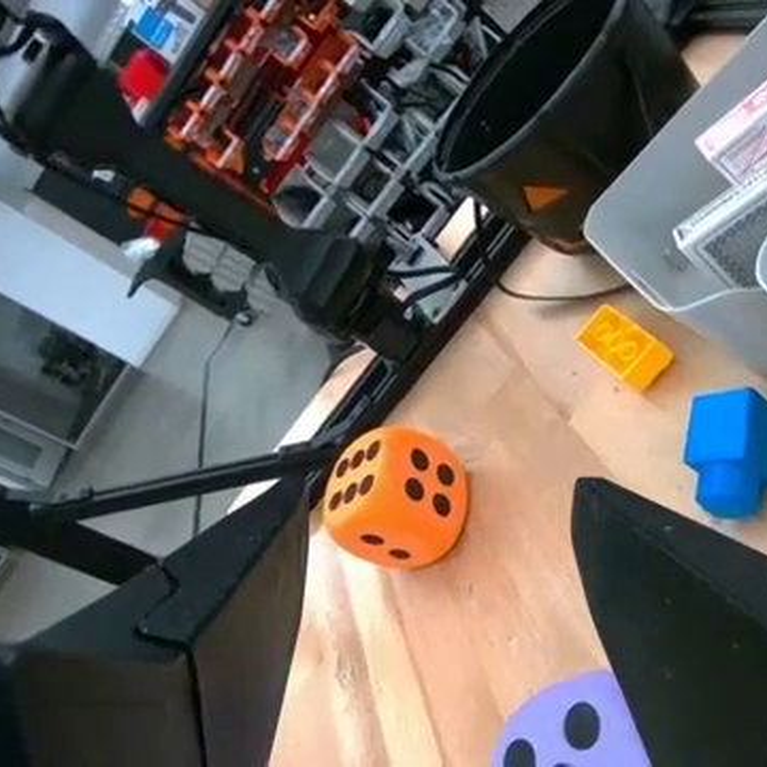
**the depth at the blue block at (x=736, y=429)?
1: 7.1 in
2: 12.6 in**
2: 12.6 in

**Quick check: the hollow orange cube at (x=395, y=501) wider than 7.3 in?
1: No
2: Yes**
1: No

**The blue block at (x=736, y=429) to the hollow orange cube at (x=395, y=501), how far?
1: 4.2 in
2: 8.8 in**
2: 8.8 in

